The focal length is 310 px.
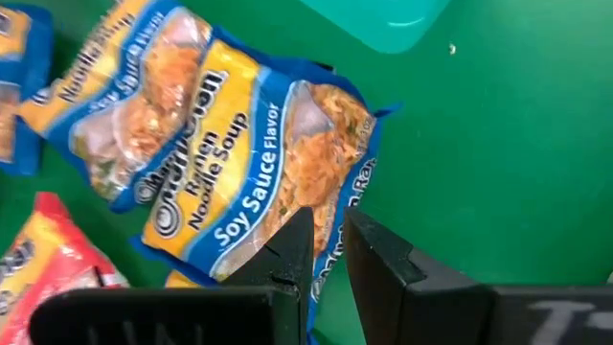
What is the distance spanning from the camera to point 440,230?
179 millimetres

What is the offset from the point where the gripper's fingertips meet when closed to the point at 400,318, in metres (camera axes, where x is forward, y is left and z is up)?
(-0.049, -0.008, -0.010)

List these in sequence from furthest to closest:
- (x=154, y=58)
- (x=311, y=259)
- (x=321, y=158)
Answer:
(x=154, y=58) > (x=321, y=158) > (x=311, y=259)

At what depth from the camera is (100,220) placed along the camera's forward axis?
0.725 ft

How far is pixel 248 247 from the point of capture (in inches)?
6.34

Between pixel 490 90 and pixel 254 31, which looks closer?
pixel 490 90

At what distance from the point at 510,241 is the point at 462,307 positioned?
16.3 centimetres

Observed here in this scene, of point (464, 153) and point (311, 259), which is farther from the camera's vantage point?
point (464, 153)

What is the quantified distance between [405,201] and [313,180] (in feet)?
0.203

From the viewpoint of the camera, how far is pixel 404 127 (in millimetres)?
191

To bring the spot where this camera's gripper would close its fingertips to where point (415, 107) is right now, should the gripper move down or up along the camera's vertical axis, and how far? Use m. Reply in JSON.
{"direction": "up", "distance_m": 0.059}

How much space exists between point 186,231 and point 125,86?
9.9 centimetres

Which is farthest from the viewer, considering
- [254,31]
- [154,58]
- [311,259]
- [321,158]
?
[254,31]

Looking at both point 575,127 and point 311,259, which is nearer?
point 311,259

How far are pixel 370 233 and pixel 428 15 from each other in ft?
0.563

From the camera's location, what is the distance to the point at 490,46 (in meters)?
0.187

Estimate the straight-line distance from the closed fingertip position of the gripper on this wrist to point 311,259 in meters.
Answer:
0.021

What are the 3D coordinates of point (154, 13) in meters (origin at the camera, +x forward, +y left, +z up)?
(0.193, 0.093, 0.099)

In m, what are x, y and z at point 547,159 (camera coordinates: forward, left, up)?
(0.174, -0.137, 0.008)

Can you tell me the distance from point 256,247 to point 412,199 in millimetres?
94

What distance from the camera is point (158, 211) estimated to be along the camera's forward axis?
0.177 m

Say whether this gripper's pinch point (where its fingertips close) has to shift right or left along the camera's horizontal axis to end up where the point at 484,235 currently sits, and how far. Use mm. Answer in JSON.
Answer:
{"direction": "right", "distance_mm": 91}

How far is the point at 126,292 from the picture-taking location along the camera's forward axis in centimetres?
3.7

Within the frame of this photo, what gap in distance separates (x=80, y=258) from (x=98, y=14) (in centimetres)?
18.8

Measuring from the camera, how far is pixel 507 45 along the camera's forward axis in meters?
0.185

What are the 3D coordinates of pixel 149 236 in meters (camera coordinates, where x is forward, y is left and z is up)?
(0.181, 0.089, -0.036)

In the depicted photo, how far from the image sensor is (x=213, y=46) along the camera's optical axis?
6.89 inches
